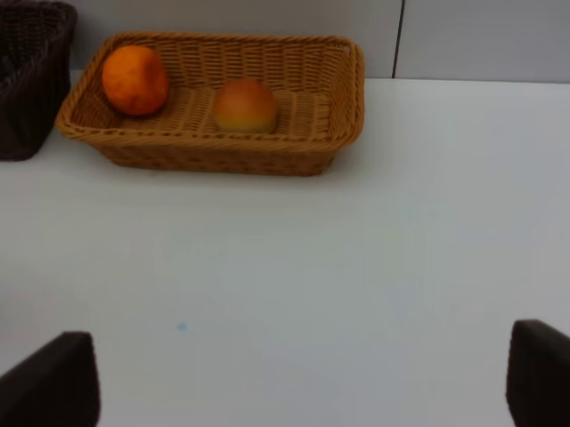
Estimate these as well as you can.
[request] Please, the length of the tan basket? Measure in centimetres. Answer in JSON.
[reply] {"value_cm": 29.4}
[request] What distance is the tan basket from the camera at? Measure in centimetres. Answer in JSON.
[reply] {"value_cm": 59.3}
